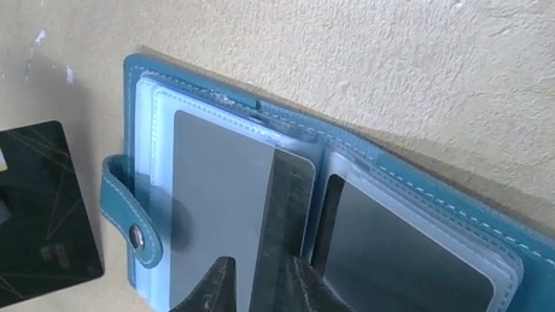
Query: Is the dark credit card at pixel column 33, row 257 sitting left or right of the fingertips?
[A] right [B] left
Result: B
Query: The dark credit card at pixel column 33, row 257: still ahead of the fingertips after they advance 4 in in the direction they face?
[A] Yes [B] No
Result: B
